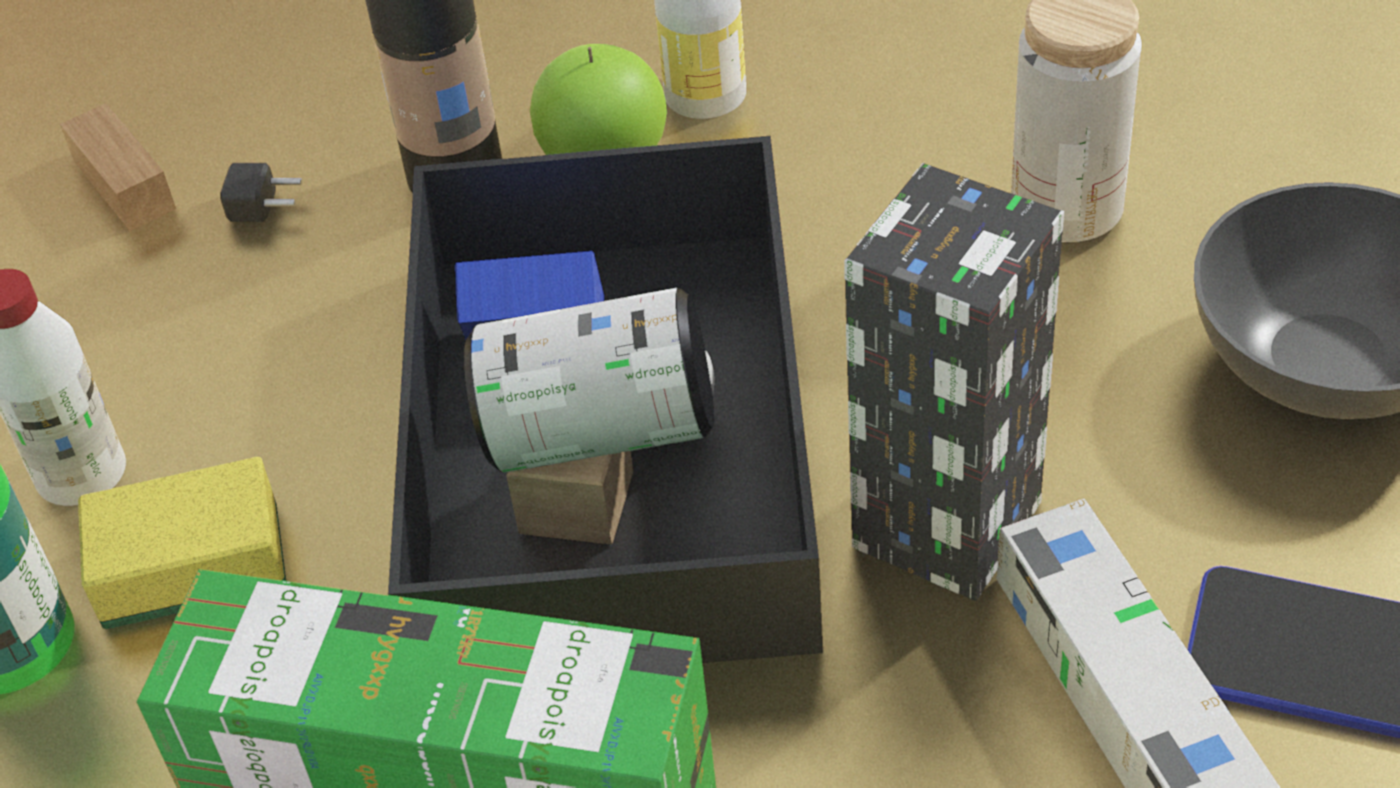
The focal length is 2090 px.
### Relative to the camera, is the charger at 252,192 farther off than the can at 589,381? Format: JSON
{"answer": true}

### Judging from the image, how far is the sponge at 175,538 from the jar at 1076,110? I need it in centimetres. Format: JSON
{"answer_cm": 52.1}

### 220 centimeters: is pixel 1061,53 farther than that from the camera? Format: JSON
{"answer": false}

### Looking at this photo, is pixel 1020,3 or the jar at 1076,110 farther from where the picture was taken? Format: JSON
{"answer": "pixel 1020,3"}

